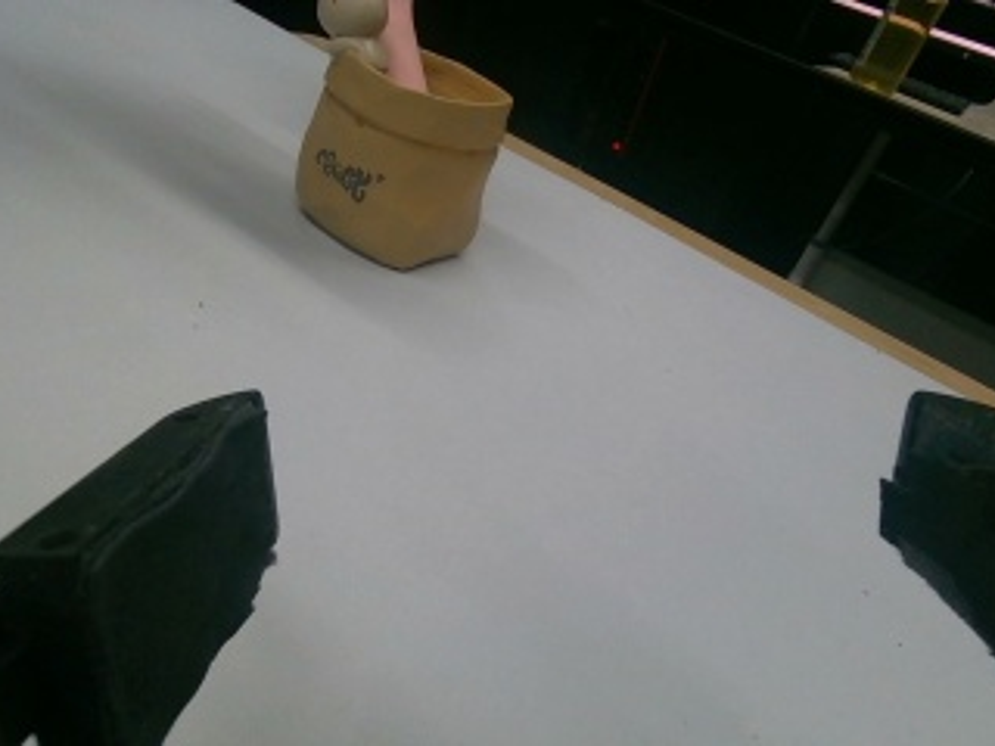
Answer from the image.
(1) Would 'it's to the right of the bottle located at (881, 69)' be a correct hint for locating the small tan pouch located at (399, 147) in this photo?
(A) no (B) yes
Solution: A
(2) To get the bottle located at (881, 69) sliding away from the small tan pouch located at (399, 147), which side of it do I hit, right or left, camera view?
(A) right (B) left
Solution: B
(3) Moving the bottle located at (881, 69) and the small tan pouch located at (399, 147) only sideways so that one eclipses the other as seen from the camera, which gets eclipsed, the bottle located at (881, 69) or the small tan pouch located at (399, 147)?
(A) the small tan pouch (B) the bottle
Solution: B
